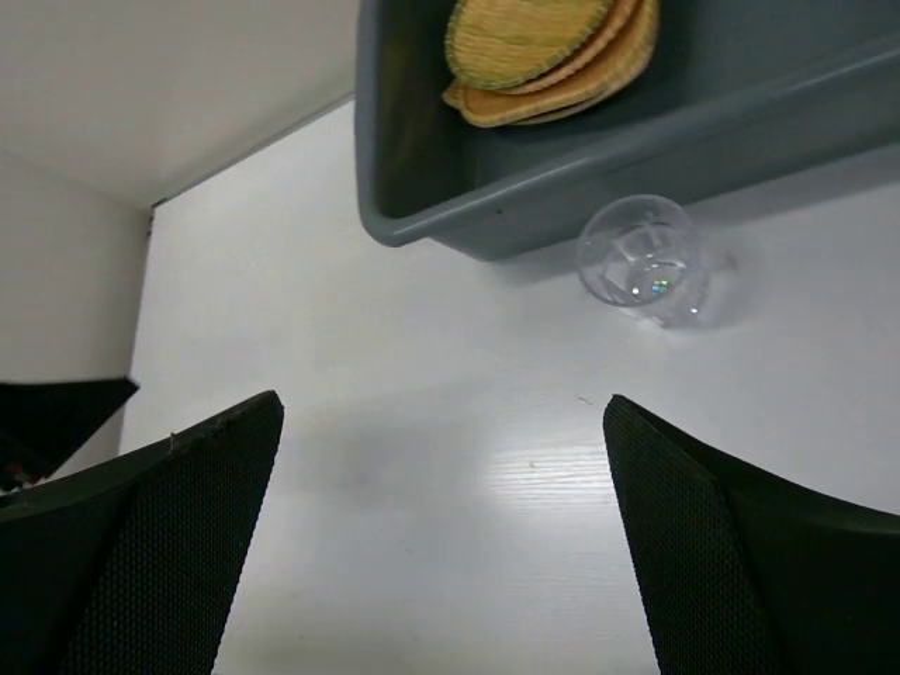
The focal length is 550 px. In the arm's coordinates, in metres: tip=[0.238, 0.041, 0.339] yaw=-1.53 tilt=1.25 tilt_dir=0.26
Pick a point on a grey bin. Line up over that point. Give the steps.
Grey bin: at (757, 90)
Going straight down, the gripper lands at: (694, 475)
Offset right in the picture ≈ 0.086 m
Offset up in the picture ≈ 0.199 m
Picture right, in the arm's axes = (cos(yaw), sin(yaw)) = (cos(-1.53), sin(-1.53)) = (0.041, -0.999)
Picture up, in the arm's axes = (-sin(yaw), cos(yaw)) = (0.999, 0.041)
Move = offset right × picture right + offset up × picture up = 0.086 × (0.041, -0.999) + 0.199 × (0.999, 0.041) = (0.202, -0.078) m
New position = tip + move = (0.238, 0.041) + (0.202, -0.078) = (0.440, -0.037) m
Length of the move = √(0.202² + (-0.078)²) = 0.217 m
Already lined up (within 0.02 m)? 0.217 ≥ 0.02, so no
